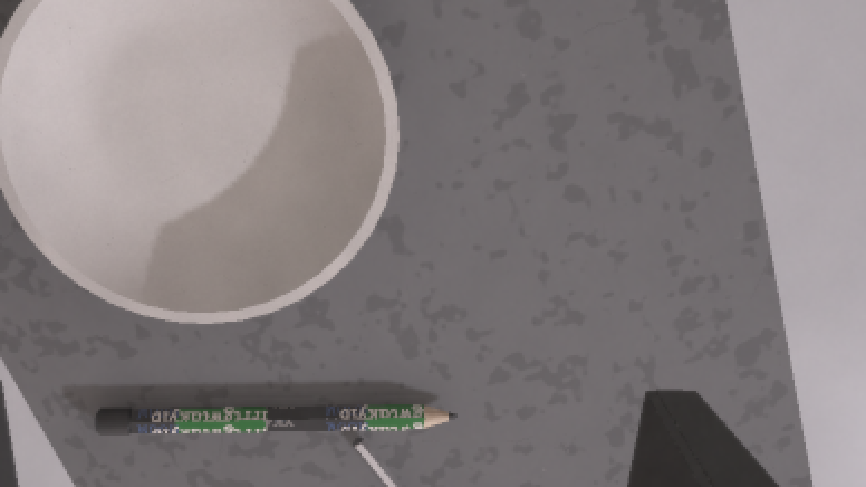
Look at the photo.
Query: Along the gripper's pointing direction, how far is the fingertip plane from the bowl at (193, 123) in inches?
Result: 5.2 inches
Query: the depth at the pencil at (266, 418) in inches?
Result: 9.8 inches
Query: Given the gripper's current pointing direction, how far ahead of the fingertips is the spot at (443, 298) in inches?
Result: 5.3 inches
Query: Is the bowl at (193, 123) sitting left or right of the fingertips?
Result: left
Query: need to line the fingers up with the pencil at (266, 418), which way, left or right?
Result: left
